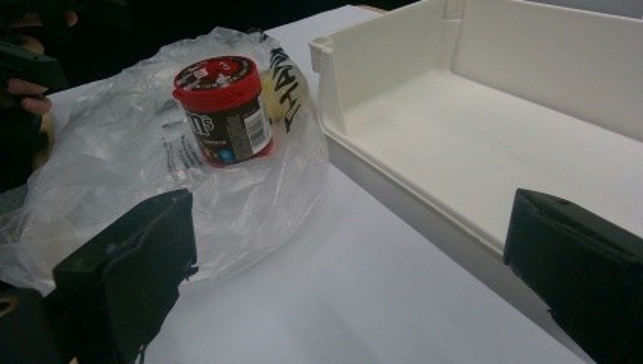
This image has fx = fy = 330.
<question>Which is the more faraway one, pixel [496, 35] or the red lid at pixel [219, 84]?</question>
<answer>Pixel [496, 35] lies farther out.</answer>
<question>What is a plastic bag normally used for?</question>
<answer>It is normally used for carrying or holding things.</answer>
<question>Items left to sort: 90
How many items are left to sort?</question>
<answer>There are 90 items left to sort.</answer>
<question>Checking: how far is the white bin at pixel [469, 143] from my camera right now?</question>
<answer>Maybe 28.1cm.</answer>
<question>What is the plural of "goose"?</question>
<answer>Geese</answer>
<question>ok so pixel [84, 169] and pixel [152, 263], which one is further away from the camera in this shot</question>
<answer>Pixel [84, 169] lies farther out.</answer>
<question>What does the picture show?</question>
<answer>A small container with a red lid sits on a clear plastic bag beside a white bin, with dark gripper jaws in the foreground.</answer>
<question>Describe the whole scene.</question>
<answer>A dark container with a red lid rests on a crumpled clear plastic bag on a white surface. An open, empty-looking white bin is on the right, and two dark gripper jaws reach in from the lower edges. Part of a person's hand shows at the upper left.</answer>
